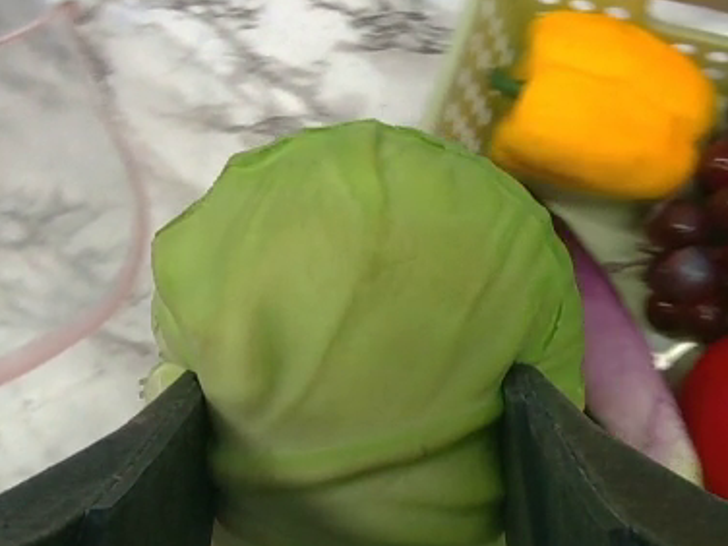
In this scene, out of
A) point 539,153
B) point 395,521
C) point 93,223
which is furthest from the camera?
point 93,223

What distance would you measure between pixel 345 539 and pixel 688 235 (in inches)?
8.44

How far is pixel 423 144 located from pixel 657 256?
8.00 inches

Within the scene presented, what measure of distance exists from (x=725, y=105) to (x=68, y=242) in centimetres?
34.1

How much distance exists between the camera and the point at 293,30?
15.92 inches

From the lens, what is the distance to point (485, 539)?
129 mm

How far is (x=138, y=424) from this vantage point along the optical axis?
11.1cm

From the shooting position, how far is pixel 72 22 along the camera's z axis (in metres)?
0.445

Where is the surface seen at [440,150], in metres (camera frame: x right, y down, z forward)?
(0.014, -0.023, 0.141)

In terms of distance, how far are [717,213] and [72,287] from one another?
32.6 centimetres

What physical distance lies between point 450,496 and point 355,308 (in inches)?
1.38

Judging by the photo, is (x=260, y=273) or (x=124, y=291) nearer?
(x=260, y=273)

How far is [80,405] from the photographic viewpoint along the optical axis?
0.410 metres

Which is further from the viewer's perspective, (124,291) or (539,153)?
(124,291)

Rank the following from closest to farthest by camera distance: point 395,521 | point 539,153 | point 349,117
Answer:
point 395,521
point 539,153
point 349,117

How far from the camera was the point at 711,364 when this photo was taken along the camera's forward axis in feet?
0.904

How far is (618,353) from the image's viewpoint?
277mm

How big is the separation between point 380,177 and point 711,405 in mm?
190

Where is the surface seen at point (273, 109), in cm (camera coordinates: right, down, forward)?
(-4.7, -8.6, 40.1)

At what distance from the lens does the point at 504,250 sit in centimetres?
13.3

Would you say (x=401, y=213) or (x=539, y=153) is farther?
(x=539, y=153)

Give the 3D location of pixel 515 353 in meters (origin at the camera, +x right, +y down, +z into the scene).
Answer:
(0.027, 0.014, 0.132)

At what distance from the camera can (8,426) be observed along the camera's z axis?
1.381 ft
